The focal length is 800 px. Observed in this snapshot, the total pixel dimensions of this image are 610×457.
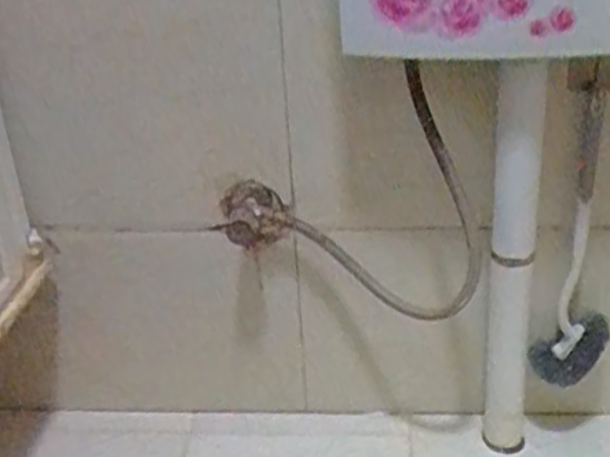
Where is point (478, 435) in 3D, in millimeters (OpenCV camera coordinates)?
(233, 279, 1063)

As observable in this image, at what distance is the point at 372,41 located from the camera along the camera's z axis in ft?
2.527

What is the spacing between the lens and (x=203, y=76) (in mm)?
899

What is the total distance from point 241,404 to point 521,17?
0.682 m

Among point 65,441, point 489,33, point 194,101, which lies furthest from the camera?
point 65,441

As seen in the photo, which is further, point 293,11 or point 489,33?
point 293,11

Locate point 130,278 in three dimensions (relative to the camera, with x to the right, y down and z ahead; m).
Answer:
(-0.228, 0.066, 1.057)

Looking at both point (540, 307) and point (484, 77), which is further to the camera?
point (540, 307)

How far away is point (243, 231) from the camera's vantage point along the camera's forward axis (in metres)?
0.969

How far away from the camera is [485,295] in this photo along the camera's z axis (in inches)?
39.16

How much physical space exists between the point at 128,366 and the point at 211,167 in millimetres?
379

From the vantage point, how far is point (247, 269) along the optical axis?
1024mm

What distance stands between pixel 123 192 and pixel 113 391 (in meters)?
0.370

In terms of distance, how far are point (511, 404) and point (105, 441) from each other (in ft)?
1.787

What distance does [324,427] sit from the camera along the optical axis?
43.11 inches

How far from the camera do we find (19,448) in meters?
1.077

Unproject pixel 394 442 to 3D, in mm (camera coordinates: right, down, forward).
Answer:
(119, 285, 1057)

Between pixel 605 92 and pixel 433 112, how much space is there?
0.189 meters

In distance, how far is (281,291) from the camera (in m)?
1.044

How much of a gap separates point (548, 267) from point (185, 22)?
0.508 meters

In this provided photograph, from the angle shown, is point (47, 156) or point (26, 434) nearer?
point (47, 156)

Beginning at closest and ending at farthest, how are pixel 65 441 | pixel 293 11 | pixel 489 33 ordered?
pixel 489 33
pixel 293 11
pixel 65 441

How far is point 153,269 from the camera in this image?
3.430 ft
